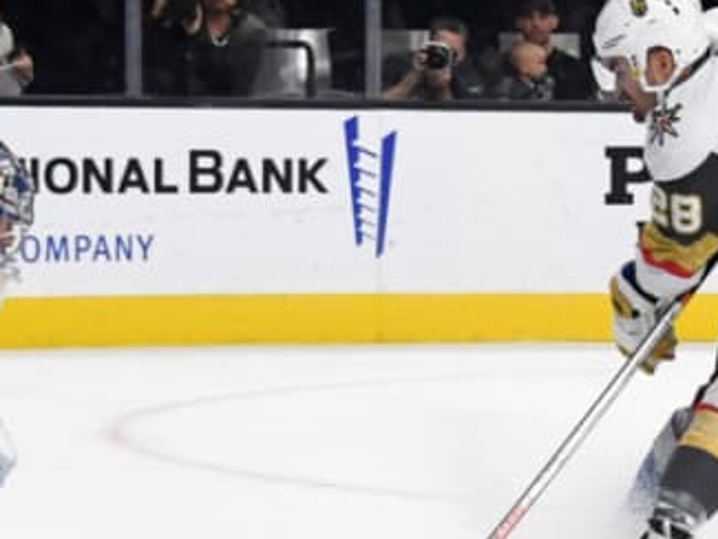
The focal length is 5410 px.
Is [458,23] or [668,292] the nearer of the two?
[668,292]

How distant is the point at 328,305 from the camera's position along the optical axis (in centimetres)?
1724

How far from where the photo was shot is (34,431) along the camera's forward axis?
42.2 feet

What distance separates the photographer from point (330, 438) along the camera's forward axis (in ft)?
41.4

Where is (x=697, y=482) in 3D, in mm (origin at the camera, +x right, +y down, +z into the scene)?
(506, 319, 8097)

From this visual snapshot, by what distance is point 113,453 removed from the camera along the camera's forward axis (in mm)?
12087

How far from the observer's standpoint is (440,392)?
14.6m

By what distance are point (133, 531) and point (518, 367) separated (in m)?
6.15

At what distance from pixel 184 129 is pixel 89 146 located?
38 centimetres

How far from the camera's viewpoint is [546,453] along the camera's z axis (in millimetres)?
12466

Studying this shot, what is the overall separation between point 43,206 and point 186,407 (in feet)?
9.57

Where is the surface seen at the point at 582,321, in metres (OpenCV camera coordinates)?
(0.72, 0.17, 17.57)

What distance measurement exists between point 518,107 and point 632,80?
9416 mm

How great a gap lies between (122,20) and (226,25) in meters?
0.43

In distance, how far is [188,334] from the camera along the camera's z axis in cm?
1704

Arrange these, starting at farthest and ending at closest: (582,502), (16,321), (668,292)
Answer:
(16,321) > (582,502) > (668,292)

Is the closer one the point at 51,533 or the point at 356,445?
the point at 51,533

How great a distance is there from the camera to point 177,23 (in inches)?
685

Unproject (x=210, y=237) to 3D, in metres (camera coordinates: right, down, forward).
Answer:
(-0.47, -0.10, 17.07)

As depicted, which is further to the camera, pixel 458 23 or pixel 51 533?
pixel 458 23

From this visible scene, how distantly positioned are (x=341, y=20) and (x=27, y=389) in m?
3.61

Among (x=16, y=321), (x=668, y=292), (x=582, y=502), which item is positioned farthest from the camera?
(x=16, y=321)

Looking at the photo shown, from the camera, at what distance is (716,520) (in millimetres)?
10190
